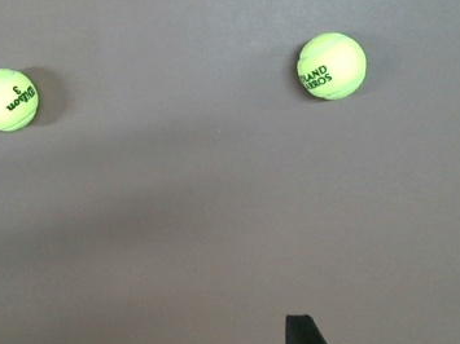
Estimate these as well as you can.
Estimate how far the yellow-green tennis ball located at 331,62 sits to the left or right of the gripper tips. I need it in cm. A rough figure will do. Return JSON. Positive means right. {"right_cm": 17}
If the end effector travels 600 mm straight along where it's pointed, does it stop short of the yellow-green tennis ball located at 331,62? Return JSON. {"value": false}
